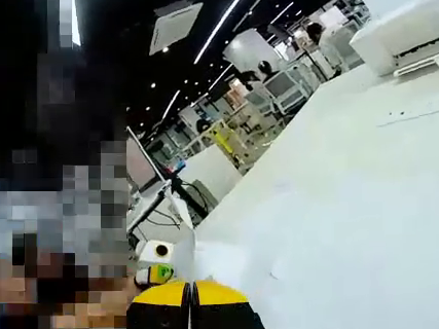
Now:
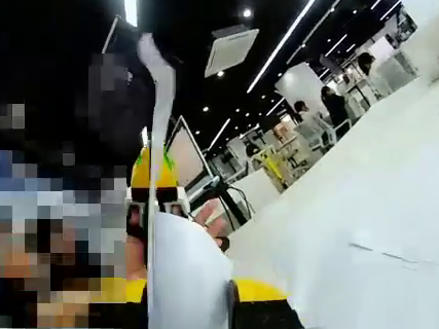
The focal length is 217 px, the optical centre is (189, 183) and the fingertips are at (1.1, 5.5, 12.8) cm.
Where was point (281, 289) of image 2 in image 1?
[241, 292]
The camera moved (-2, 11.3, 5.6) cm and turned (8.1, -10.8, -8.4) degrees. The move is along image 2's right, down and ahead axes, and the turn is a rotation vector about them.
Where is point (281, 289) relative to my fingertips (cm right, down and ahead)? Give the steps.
Same point in image 1: (241, 292)
Lens distortion: too large to triangulate
Depth ≈ 18.4 cm
Right of the camera ≈ 9.2 cm
Down from the camera ≈ 10.6 cm
From the fingertips = (right, down, depth) - fingertips = (9.2, 10.6, 18.4) - (1.1, 5.5, 12.8) = (8.1, 5.1, 5.6) cm
Would the fingertips close on that exact spot? no
